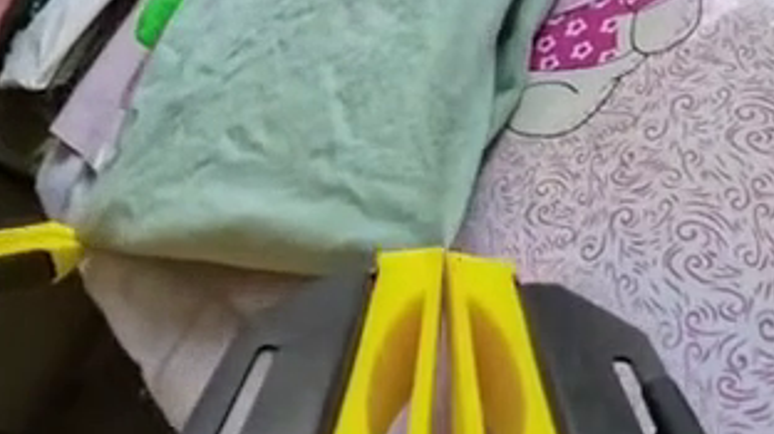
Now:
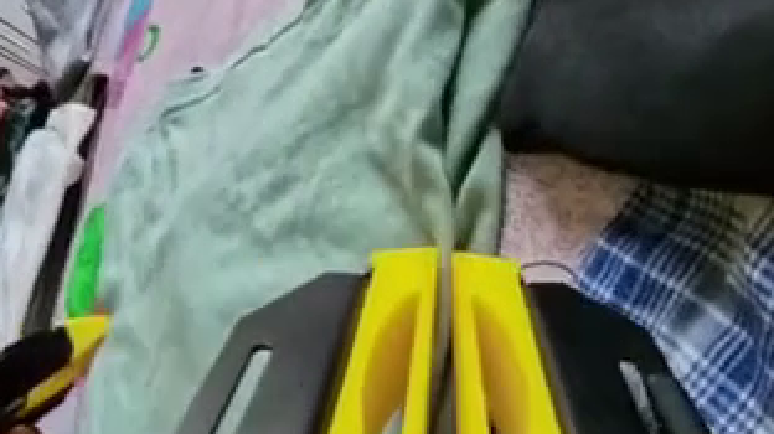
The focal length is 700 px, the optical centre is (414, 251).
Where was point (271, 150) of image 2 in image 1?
out of view
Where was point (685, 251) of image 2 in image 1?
out of view
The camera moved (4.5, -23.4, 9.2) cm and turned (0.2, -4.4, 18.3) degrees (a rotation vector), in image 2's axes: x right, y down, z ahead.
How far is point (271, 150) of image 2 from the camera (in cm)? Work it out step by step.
Same point in image 1: out of view, so can't triangulate
Estimated depth ~ 31.3 cm
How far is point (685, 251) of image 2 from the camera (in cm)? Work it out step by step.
Same point in image 1: out of view, so can't triangulate
Estimated depth ~ 17.0 cm
